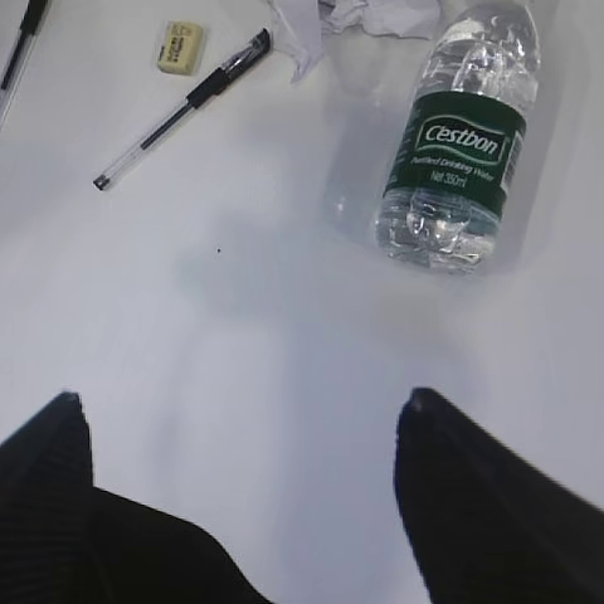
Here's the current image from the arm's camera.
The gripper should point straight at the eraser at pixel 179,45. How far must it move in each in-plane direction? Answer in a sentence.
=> Lining the jaws up with the eraser at pixel 179,45 requires a translation of 3.3 centimeters left and 4.4 centimeters up.
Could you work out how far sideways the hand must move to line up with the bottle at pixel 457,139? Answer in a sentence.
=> In the left-right direction, the bottle at pixel 457,139 is displaced from the claw by 11.2 centimeters right.
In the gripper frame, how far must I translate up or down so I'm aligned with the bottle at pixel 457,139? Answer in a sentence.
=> From the hand camera's perspective, the bottle at pixel 457,139 is offset from the gripper centerline by 0.9 centimeters up.
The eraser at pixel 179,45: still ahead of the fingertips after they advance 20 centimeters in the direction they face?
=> yes
